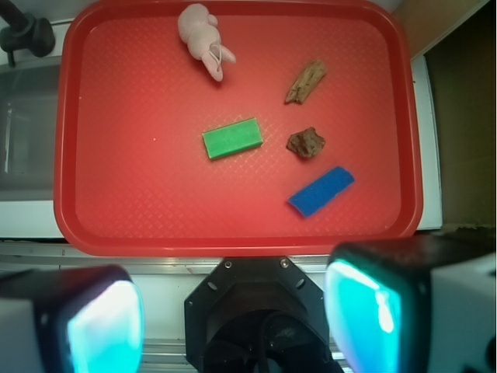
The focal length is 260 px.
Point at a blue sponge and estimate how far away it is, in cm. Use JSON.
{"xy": [322, 192], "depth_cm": 28.9}
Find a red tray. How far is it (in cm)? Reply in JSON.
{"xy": [117, 210], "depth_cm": 29.1}
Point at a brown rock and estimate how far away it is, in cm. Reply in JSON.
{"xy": [307, 143], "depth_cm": 27.5}
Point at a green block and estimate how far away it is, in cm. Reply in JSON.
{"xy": [231, 139], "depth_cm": 29.1}
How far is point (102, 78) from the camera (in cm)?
30.0
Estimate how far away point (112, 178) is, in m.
0.29
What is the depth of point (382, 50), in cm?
31.0
